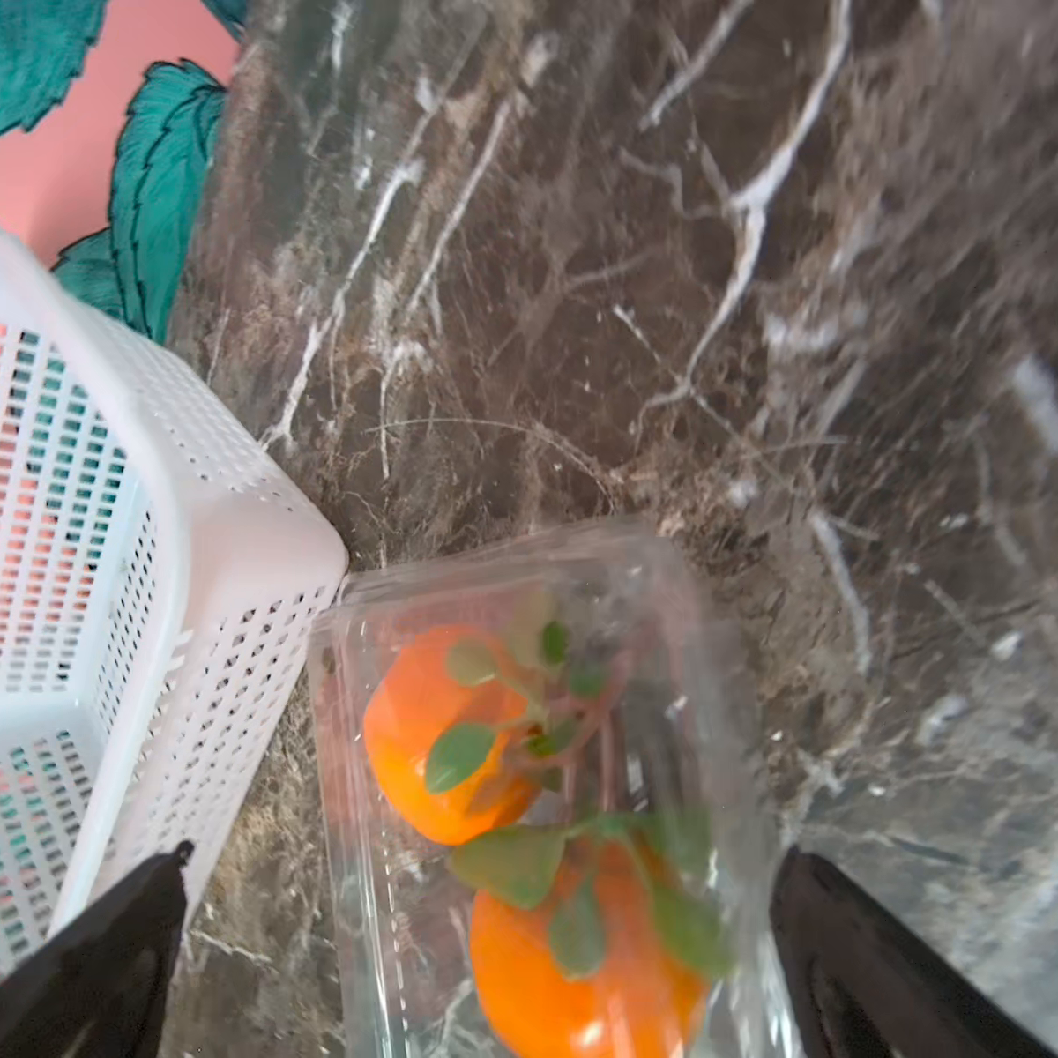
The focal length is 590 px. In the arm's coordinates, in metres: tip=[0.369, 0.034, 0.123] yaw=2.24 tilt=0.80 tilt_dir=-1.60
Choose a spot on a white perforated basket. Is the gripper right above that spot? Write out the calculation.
White perforated basket: at (130, 567)
Going straight down, the gripper lands at: (704, 730)
Error right in the image ≈ -0.383 m
Error up in the image ≈ 0.039 m
Image right, in the arm's axes = (cos(yaw), sin(yaw)) = (cos(2.24), sin(2.24)) = (-0.620, 0.784)
Image up, in the arm's axes = (-sin(yaw), cos(yaw)) = (-0.784, -0.620)
Move = error right * image right + error up * image up = -0.383 * (-0.620, 0.784) + 0.039 * (-0.784, -0.620) = (0.207, -0.324) m
Goal = tip + move = (0.369, 0.034) + (0.207, -0.324) = (0.576, -0.290) m
Length of the move = sqrt(0.207^2 + (-0.324)^2) = 0.384 m
Lined up (within 0.02 m)? 0.384 >= 0.02, so no
